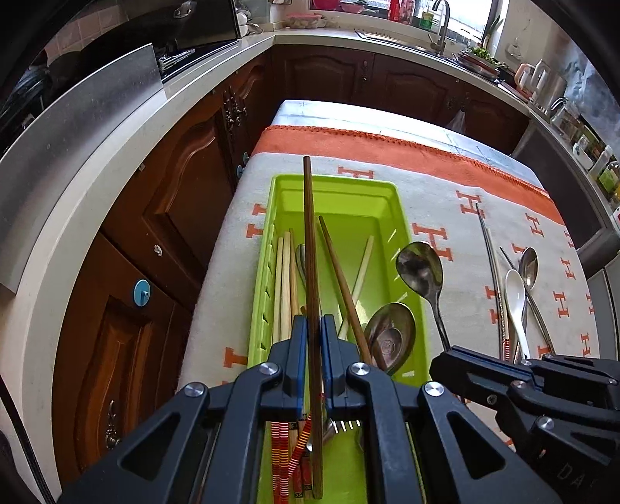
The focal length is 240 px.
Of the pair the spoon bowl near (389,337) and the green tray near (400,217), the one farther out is the green tray.
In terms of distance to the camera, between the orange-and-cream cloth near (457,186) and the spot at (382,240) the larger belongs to the orange-and-cream cloth near (457,186).
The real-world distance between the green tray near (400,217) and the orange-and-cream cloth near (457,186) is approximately 18.1 cm.
